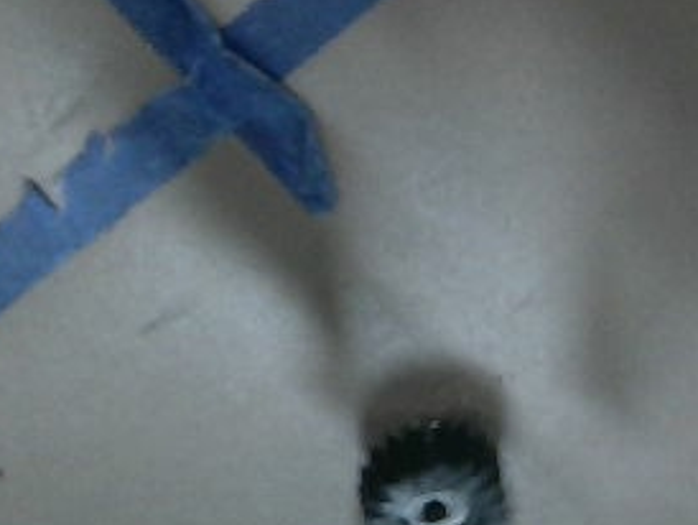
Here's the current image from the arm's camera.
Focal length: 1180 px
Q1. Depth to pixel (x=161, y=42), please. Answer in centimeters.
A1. about 14.9 centimeters

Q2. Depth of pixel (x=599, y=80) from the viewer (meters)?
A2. about 0.151 meters

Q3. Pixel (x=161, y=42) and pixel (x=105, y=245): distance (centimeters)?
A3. about 3.1 centimeters

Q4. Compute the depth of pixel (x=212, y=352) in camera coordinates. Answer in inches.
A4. about 6.8 inches

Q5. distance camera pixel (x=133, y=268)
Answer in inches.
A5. about 6.5 inches

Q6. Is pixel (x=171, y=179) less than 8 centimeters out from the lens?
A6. nope

